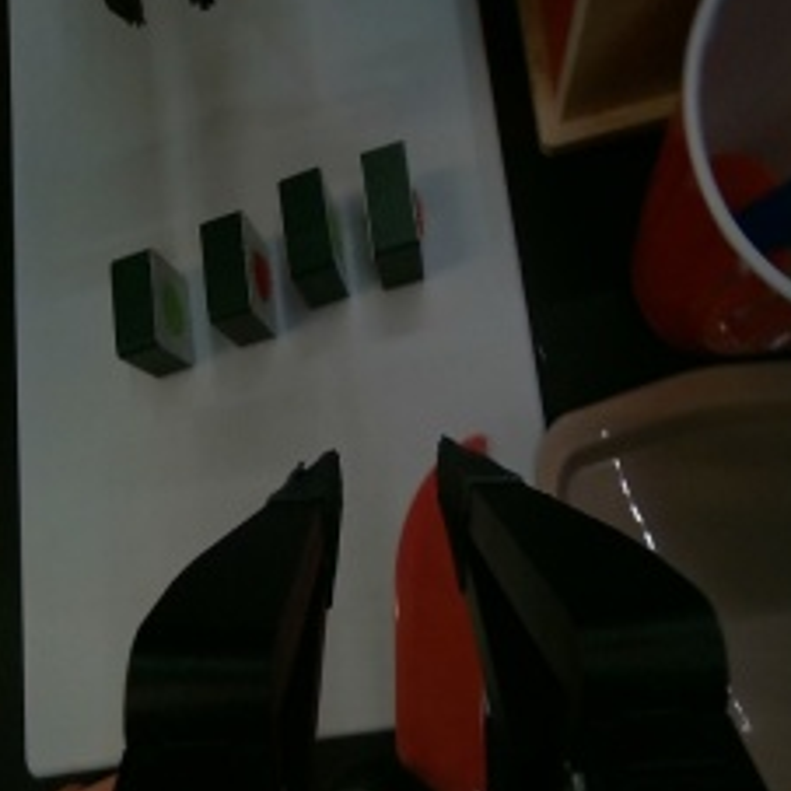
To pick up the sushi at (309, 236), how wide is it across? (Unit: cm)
2.0 cm
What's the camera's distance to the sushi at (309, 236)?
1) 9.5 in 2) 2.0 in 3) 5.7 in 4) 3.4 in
1
